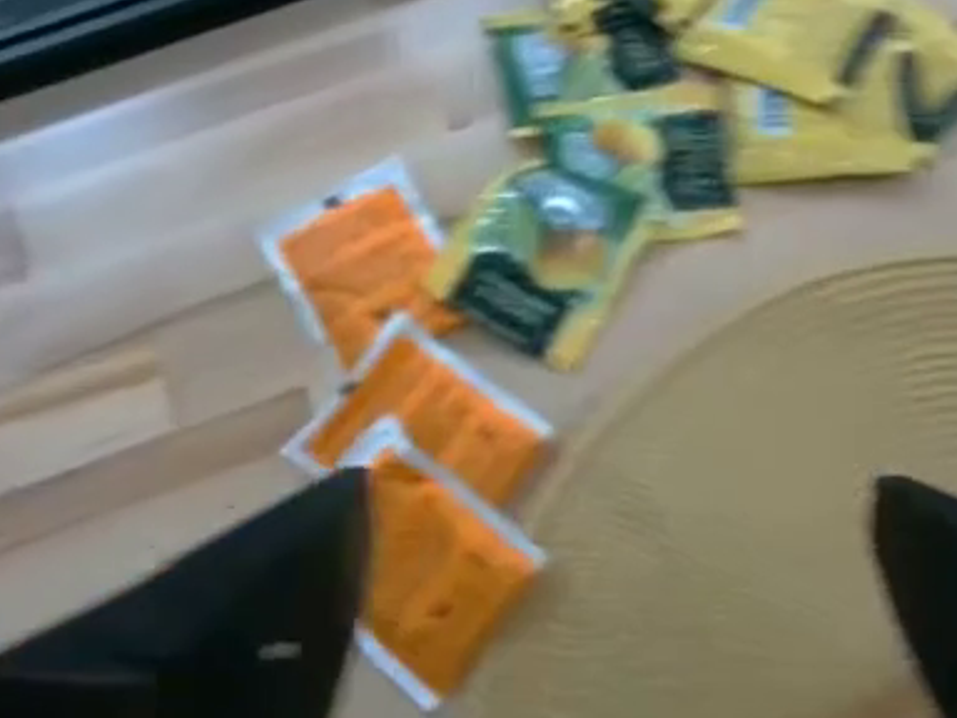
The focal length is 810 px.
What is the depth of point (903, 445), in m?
0.280
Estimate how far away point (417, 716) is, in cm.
26.3
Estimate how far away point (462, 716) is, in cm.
26.2
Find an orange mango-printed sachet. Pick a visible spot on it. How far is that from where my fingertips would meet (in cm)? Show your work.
Where the fingertips would meet: at (635, 507), depth: about 11.0 cm
Orange mango-printed sachet: at (472, 425), depth: about 28.8 cm
Ahead = object depth - fingertip depth = 28.8 - 11.0 = 17.8 cm
Right of the fingertips: about -4.1 cm
Down from the fingertips: about 0.2 cm
Straight-line distance = sqrt(ahead^2 + right^2 + down^2) = sqrt(17.8^2 + (-4.1)^2 + 0.2^2) = 18.3 cm
